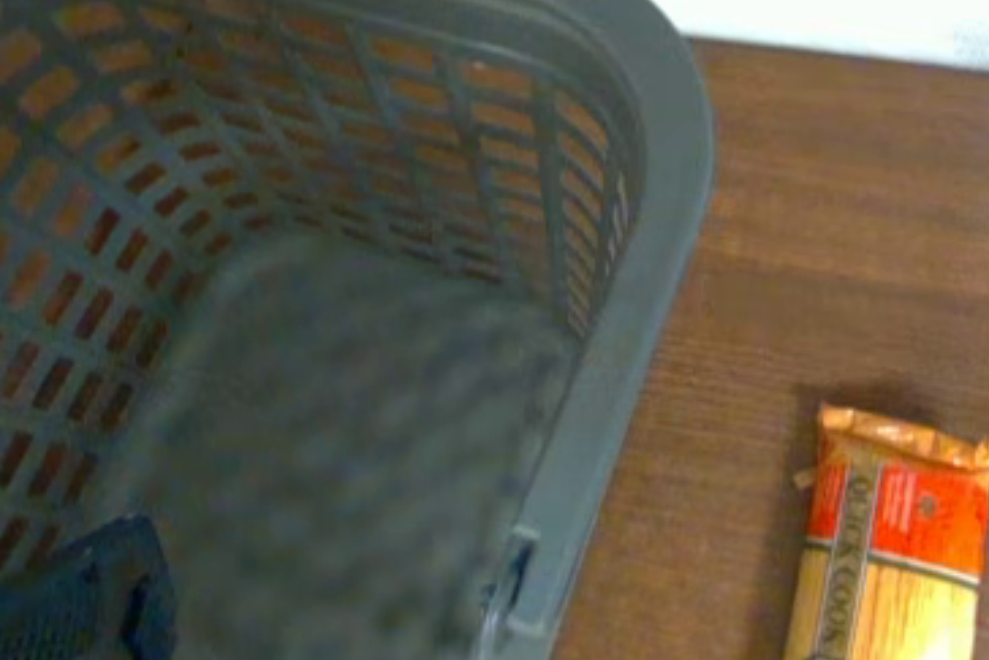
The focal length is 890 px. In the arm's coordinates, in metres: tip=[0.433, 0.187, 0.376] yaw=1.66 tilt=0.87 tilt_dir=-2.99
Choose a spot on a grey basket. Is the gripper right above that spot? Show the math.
Grey basket: at (221, 153)
Where the gripper would land: (656, 618)
Error right in the image: about -0.214 m
Error up in the image: about 0.211 m
Image right, in the arm's axes = (cos(yaw), sin(yaw)) = (cos(1.66), sin(1.66)) = (-0.089, 0.996)
Image up, in the arm's axes = (-sin(yaw), cos(yaw)) = (-0.996, -0.089)
Move = error right * image right + error up * image up = -0.214 * (-0.089, 0.996) + 0.211 * (-0.996, -0.089) = (-0.191, -0.232) m
Goal = tip + move = (0.433, 0.187) + (-0.191, -0.232) = (0.242, -0.045) m
Distance to move = sqrt((-0.191)^2 + (-0.232)^2) = 0.301 m
Lined up (within 0.02 m)? 0.301 >= 0.02, so no
